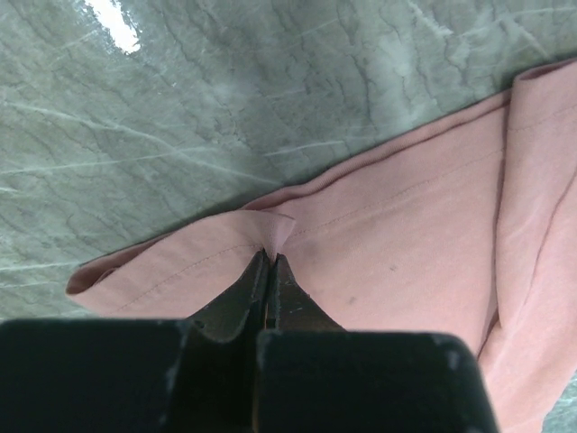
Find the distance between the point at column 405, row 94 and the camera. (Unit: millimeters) around 129 millimeters
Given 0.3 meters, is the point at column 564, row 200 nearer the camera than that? yes
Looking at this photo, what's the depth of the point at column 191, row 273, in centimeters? around 17.7 centimeters
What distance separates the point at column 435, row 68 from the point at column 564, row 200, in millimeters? around 116 millimeters
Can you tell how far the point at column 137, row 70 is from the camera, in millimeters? around 112 millimeters
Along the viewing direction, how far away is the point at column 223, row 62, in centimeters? around 11.4 centimeters
